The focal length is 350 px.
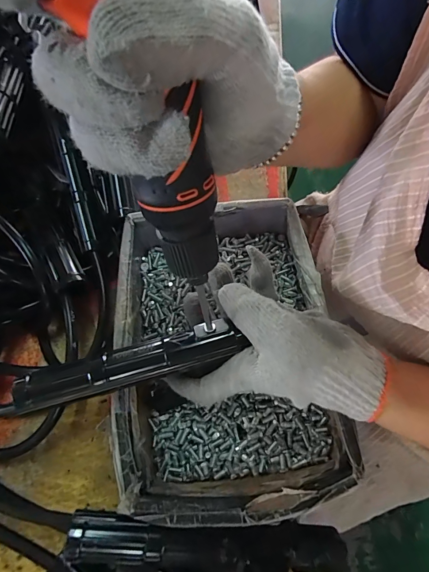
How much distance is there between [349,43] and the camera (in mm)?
271

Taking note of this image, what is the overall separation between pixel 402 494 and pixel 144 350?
1.188 feet

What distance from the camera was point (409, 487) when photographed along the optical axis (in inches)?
15.89

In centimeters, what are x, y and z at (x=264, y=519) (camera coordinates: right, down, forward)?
(3.3, 15.3, 23.3)

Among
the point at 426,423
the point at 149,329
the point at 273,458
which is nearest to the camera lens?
the point at 426,423

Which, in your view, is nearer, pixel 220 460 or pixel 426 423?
pixel 426 423

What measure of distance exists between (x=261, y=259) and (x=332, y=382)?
0.107m

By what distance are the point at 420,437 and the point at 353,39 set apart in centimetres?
29.8

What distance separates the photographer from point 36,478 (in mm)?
305

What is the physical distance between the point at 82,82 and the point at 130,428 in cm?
23.2

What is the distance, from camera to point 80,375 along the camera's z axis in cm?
25.1

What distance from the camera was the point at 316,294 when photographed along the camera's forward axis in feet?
1.033

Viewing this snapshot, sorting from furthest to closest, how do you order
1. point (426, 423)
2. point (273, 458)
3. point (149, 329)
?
point (149, 329) → point (273, 458) → point (426, 423)

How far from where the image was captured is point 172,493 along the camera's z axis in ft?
0.823

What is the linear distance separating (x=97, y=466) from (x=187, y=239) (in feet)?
0.764

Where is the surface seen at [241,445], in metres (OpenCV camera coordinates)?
(0.022, 0.127, 0.283)

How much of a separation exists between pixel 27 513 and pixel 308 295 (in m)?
0.281

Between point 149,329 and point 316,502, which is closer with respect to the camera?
point 316,502

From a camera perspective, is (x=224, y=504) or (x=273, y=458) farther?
(x=273, y=458)

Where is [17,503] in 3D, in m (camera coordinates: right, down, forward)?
(-0.150, 0.166, 0.278)

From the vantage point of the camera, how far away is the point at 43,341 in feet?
1.180

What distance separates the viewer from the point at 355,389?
226mm

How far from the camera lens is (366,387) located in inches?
8.85
